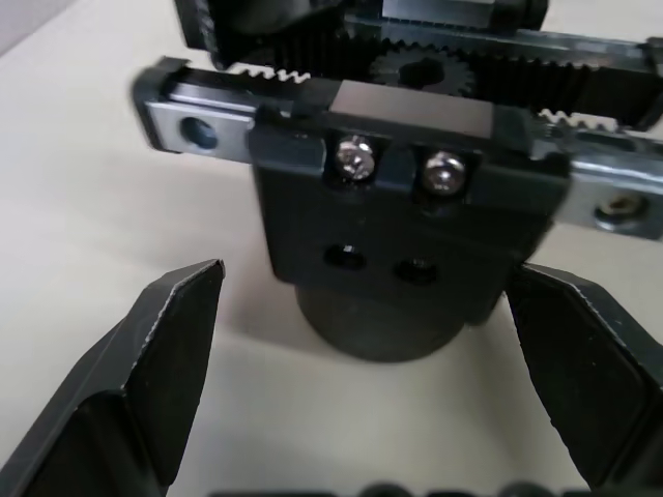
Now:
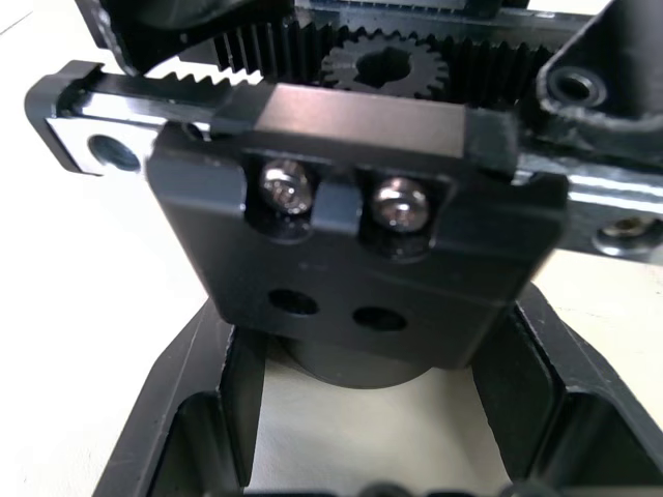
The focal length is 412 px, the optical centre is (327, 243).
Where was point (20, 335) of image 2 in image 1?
[64, 308]
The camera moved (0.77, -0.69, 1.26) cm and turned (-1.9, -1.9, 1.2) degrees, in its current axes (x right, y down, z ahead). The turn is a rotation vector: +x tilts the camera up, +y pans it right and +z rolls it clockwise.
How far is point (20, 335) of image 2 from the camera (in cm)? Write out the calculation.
Same point in image 1: (64, 308)
Lens distortion: small
Without the rotation = (64, 308) rotated by (1.9, 1.9, -1.2) degrees = (85, 298)
Parallax in x = 85 - 20 = 65 px
Pixels from centre = 85 - 327 = -242 px
Depth = (focal length * move right - pixels from centre * move ahead) / parallax = (412 * 0.77 - (-242) * 1.26) / 65 = (317.24 - (-304.92)) / 65 = 622.16 / 65 = 9.6 cm
